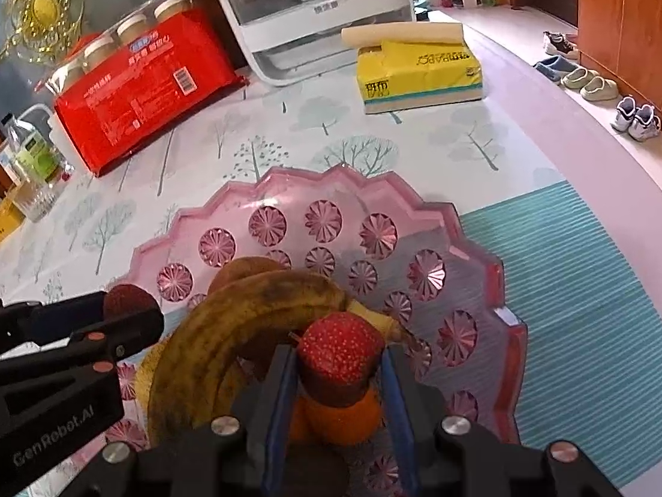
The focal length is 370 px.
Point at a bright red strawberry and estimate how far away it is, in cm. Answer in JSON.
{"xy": [342, 346], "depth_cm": 11.7}
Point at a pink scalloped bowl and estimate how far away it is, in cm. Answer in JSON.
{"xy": [402, 251], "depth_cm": 22.2}
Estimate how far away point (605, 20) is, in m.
1.173
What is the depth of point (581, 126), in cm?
30.3
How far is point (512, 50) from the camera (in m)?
1.816
